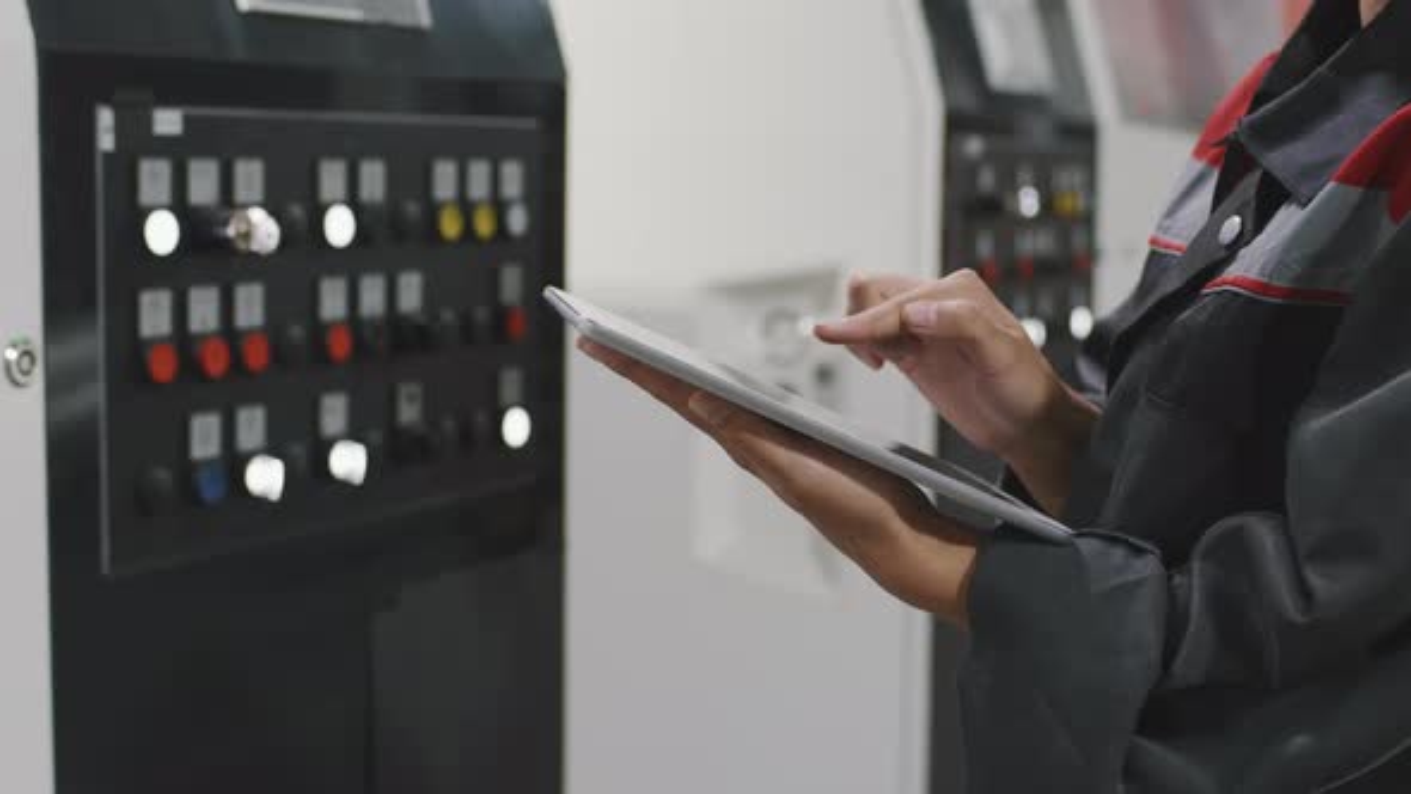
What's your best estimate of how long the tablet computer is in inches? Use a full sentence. The true length of the tablet computer, not its pixel size, is 9.3 in.
